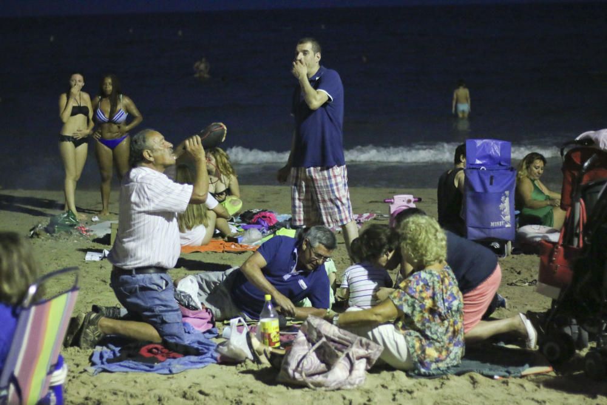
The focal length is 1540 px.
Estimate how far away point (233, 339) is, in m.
9.469
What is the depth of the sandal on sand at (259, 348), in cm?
939.8
